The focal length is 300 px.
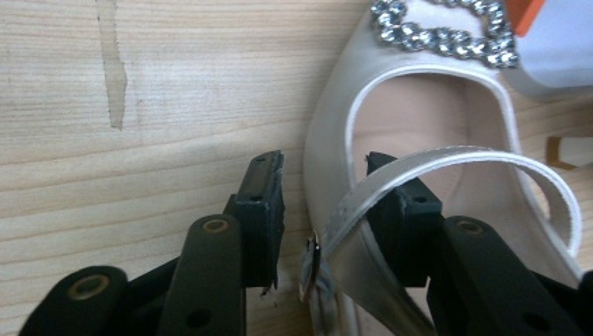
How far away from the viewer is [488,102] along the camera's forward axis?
0.15m

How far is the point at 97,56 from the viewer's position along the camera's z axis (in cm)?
13.6

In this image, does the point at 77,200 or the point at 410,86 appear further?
the point at 410,86

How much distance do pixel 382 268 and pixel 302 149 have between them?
0.253 ft

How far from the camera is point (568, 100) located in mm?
173

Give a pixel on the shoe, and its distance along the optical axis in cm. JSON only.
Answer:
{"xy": [420, 119], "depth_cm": 15.5}

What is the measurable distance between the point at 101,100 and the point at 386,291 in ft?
0.45

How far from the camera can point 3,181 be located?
12.3cm

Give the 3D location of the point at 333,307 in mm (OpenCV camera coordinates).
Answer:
(12, 44, 97)

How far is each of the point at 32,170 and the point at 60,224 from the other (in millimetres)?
26

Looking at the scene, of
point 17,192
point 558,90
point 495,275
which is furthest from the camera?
point 558,90

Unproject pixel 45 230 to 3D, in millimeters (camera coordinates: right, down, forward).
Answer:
(-103, 25, 123)

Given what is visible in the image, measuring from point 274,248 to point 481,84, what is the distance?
0.453 feet

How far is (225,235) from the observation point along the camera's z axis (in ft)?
0.23

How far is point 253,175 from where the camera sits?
0.301 feet

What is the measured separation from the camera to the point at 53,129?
12.9 cm

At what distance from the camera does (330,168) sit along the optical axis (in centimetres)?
10.4

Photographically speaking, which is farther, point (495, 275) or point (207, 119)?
point (207, 119)
